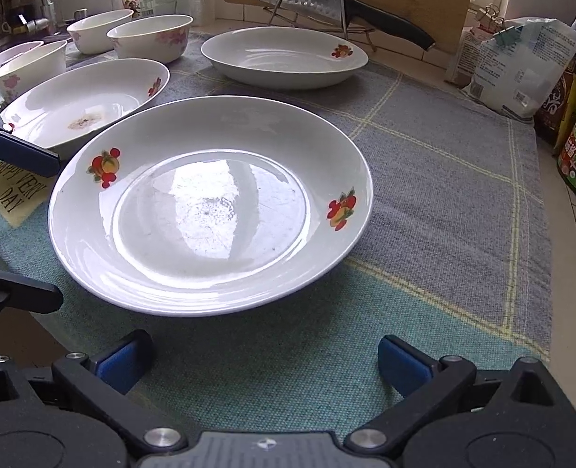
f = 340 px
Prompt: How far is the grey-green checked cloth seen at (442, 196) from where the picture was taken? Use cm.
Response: 23.2 cm.

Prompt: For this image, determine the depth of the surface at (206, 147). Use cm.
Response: 23.7 cm.

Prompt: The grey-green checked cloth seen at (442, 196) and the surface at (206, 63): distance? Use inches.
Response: 12.2 in.

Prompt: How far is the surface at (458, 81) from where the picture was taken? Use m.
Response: 0.406 m.

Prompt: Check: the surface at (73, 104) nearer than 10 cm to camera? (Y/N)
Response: N.

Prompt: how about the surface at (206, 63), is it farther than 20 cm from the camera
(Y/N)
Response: Y.

